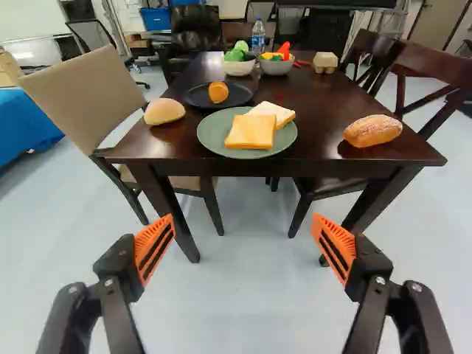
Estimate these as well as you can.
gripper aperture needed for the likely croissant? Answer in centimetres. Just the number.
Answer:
7.1
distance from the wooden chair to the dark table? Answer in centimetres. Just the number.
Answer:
48.5
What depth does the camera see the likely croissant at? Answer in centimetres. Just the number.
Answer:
39.2
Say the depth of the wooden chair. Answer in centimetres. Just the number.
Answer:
59.6
